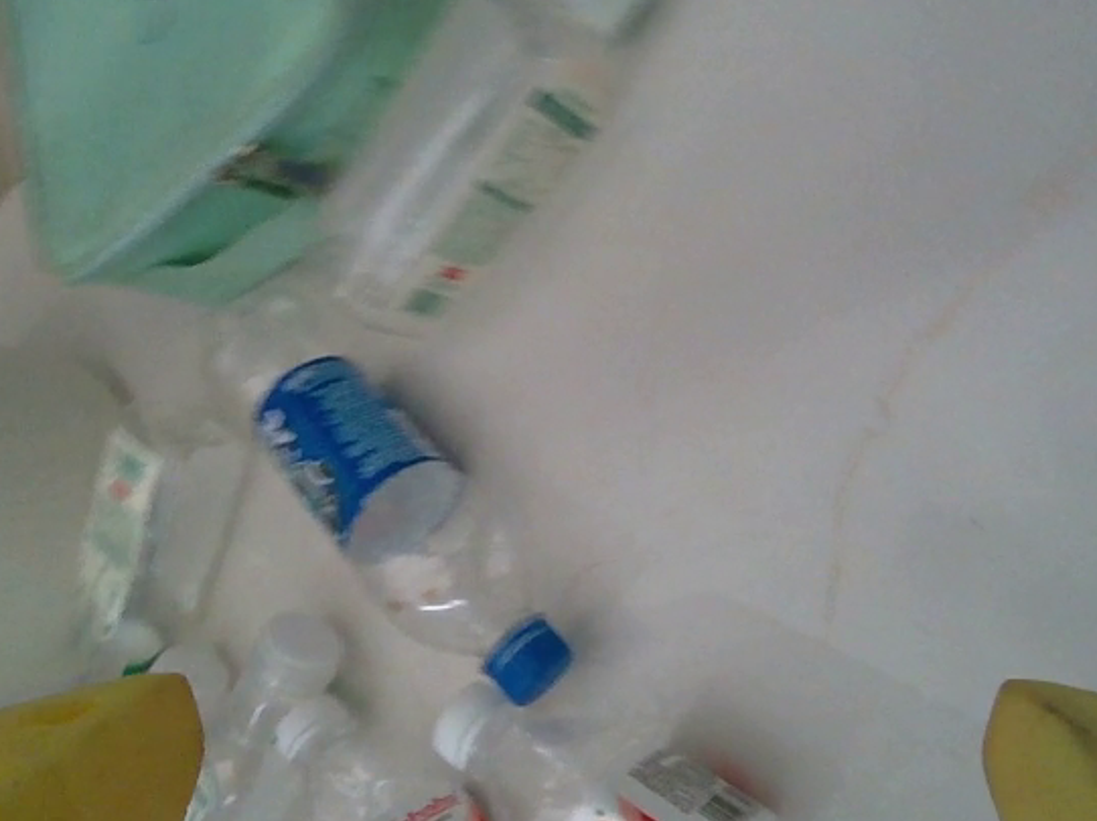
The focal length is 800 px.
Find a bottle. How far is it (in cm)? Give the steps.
Position in the image: (420, 534)
Edges: (337, 539), (442, 456)
Size in the image = sqrt((442 - 337)**2 + (539 - 456)**2) = 134 px
True size ~ 5.3 cm
Distance from the camera = focal length * true size / size in the image = 800 * 5.3 / 134 = 31.6 cm
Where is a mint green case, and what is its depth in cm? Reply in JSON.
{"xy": [195, 86], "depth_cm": 33.8}
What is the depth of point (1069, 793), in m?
0.079
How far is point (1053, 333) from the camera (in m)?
0.238
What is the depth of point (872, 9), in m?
0.270
